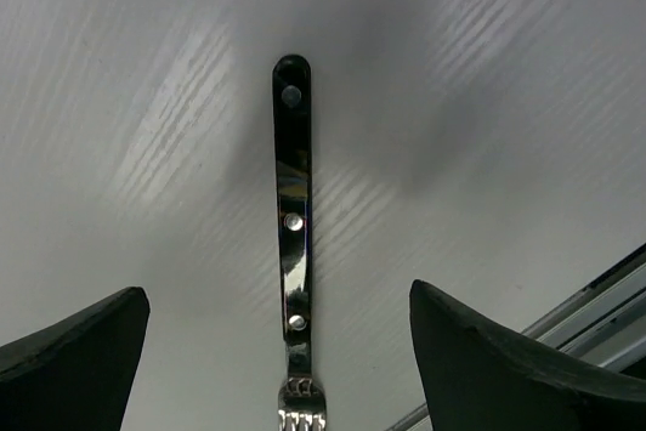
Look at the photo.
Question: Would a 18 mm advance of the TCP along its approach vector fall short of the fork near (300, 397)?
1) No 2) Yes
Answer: 1)

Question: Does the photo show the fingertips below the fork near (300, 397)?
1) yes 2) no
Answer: 2)

